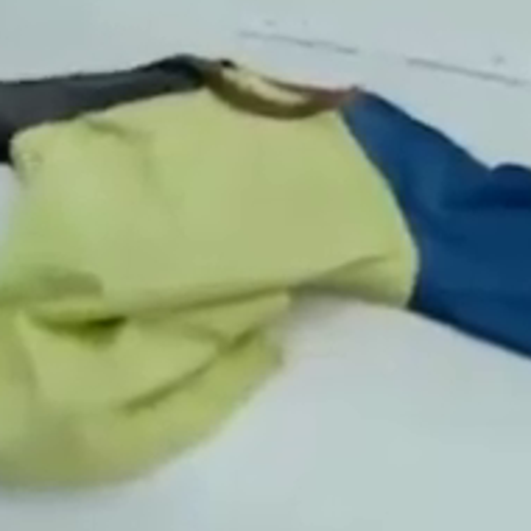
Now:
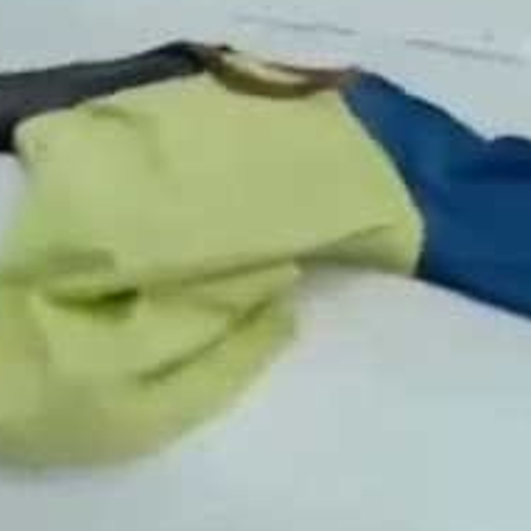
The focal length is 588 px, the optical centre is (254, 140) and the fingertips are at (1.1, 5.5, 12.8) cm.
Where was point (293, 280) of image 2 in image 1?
[283, 310]
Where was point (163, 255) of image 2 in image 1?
[152, 282]
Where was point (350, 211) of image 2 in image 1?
[346, 238]
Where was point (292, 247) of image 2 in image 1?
[284, 275]
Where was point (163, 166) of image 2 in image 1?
[158, 184]
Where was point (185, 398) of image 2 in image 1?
[175, 423]
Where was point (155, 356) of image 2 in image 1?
[143, 382]
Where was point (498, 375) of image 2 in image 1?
[489, 413]
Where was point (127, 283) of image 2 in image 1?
[115, 309]
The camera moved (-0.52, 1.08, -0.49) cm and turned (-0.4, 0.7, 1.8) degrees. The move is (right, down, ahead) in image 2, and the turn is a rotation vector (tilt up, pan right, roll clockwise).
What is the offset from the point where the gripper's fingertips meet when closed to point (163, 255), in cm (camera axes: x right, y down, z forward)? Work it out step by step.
In image 1: (152, 282)
Lens distortion: small
Without the rotation = (152, 282) rotated by (0.4, -0.7, -1.8) degrees = (149, 281)
Shift in y = 281 − 255 = 26 px
Pixels from centre = 281 − 140 = 141 px
Depth = (focal length × move down − pixels from centre × move ahead) / shift = (588 × 1.08 − 141 × (-0.49)) / 26 = (635.04 − (-69.09)) / 26 = 704.13 / 26 = 27.1 cm
Right of the camera = (x − centre x) × depth / focal length = (163 − 254) × 27.1 / 588 = -4.2 cm
Down from the camera = (y − centre y) × depth / focal length = (255 − 140) × 27.1 / 588 = 5.3 cm
Offset = (right, down, depth) − fingertips = (-4.2, 5.3, 27.1) − (1.1, 5.5, 12.8) = (-5.3, -0.2, 14.3) cm
Between the fingers? no
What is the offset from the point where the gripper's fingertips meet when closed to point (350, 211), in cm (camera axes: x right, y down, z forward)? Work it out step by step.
In image 1: (346, 238)
Lens distortion: small
Without the rotation = (346, 238) rotated by (0.4, -0.7, -1.8) degrees = (342, 231)
Shift in y = 231 − 211 = 20 px
Pixels from centre = 231 − 140 = 91 px
Depth = (focal length × move down − pixels from centre × move ahead) / shift = (588 × 1.08 − 91 × (-0.49)) / 20 = (635.04 − (-44.59)) / 20 = 679.63 / 20 = 34.0 cm
Right of the camera = (x − centre x) × depth / focal length = (350 − 254) × 34.0 / 588 = 5.6 cm
Down from the camera = (y − centre y) × depth / focal length = (211 − 140) × 34.0 / 588 = 4.1 cm
Offset = (right, down, depth) − fingertips = (5.6, 4.1, 34.0) − (1.1, 5.5, 12.8) = (4.5, -1.4, 21.2) cm
Between the fingers? no
